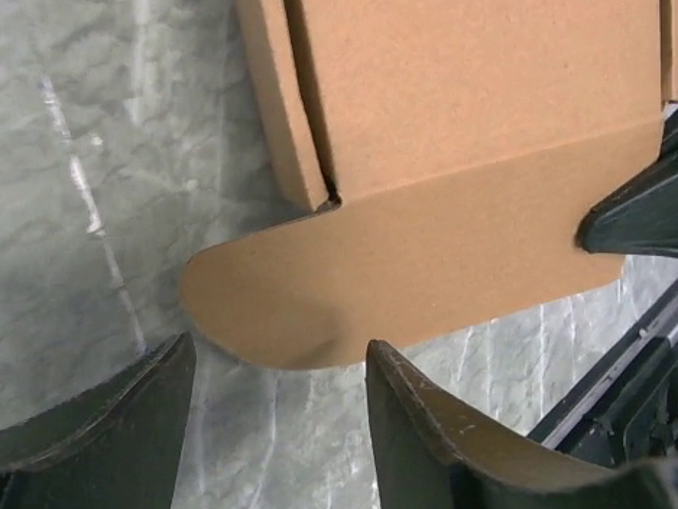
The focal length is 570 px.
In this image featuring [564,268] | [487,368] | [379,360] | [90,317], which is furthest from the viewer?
[487,368]

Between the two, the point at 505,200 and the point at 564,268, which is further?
the point at 564,268

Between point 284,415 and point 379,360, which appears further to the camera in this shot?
point 284,415

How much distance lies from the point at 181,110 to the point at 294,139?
2.06 inches

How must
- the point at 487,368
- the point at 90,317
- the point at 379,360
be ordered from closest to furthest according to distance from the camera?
the point at 379,360 → the point at 90,317 → the point at 487,368

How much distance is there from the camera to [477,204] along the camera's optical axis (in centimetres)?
16.6

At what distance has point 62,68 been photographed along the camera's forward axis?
0.153 meters

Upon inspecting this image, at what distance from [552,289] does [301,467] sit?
10.7 cm

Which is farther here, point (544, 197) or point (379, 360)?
point (544, 197)

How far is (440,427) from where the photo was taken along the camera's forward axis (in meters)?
0.087

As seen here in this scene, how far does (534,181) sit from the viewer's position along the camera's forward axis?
0.169 meters

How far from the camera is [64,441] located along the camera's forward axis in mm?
75

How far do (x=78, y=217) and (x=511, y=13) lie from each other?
5.04 inches

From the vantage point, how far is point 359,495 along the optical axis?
22.0cm

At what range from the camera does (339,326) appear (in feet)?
0.562

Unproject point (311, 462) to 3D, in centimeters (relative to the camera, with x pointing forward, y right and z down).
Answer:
(20.4, -1.0, 7.6)

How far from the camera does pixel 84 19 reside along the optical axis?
0.158 meters

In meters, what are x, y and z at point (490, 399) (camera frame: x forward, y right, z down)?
(0.281, 0.075, 0.072)

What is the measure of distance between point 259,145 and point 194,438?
10.0 cm

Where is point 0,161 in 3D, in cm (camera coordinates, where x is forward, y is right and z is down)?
(14.1, -8.8, -2.4)

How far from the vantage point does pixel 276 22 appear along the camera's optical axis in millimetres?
136

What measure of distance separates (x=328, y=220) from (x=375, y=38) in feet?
0.152

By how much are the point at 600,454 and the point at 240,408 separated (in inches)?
10.59
